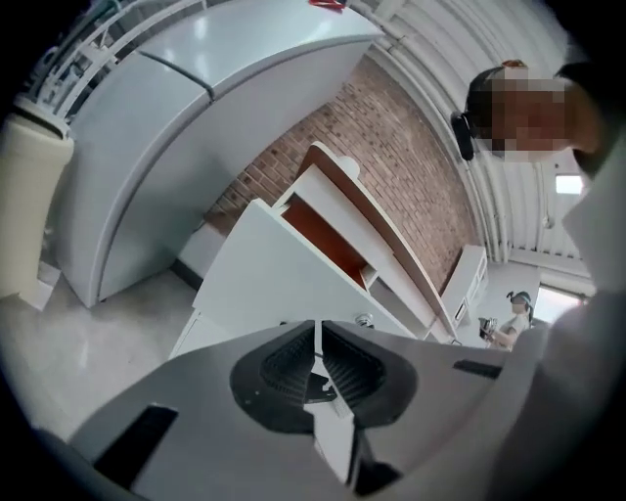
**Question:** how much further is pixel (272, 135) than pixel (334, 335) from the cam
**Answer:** About 0.526 m.

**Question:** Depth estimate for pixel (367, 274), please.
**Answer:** About 0.403 m.

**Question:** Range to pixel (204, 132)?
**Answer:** About 0.267 m.

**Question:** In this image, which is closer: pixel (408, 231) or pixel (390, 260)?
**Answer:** Pixel (390, 260).

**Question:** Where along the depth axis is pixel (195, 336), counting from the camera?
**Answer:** About 0.279 m.

